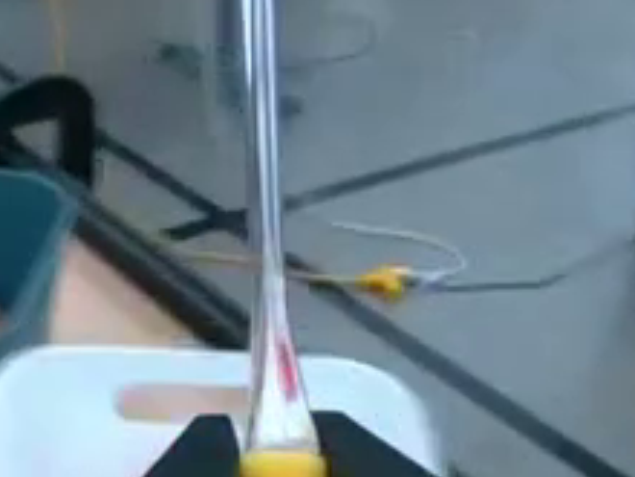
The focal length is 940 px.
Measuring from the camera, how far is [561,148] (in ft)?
10.343

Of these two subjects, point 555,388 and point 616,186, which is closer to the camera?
point 555,388

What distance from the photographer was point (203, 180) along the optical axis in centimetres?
260.2

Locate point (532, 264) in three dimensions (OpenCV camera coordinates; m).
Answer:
(0.527, 0.069, 2.448)

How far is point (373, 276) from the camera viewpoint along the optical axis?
225.6cm

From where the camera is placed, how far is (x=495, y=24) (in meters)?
4.282

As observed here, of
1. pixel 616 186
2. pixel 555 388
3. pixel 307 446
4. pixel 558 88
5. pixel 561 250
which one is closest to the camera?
pixel 307 446

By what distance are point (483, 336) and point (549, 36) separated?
7.945 ft

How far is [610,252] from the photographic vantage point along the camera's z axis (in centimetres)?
256.0

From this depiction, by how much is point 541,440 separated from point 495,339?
32.8 cm

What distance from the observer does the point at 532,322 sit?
86.33 inches

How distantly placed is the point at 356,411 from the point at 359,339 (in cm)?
171.8

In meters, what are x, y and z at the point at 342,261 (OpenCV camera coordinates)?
(0.051, 0.058, 2.303)

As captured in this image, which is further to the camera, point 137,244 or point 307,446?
point 137,244

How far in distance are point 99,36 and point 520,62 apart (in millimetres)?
1673

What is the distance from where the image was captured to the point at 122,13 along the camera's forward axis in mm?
3847

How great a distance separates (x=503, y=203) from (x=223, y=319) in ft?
7.778

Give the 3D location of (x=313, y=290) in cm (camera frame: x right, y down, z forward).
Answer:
(-1.7, 12.2, 218.5)

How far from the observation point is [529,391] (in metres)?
1.950

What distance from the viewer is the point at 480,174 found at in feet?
9.526

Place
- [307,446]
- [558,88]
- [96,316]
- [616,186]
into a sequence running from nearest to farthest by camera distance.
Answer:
1. [307,446]
2. [96,316]
3. [616,186]
4. [558,88]

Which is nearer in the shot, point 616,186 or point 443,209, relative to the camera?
point 443,209

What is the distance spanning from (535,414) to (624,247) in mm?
874
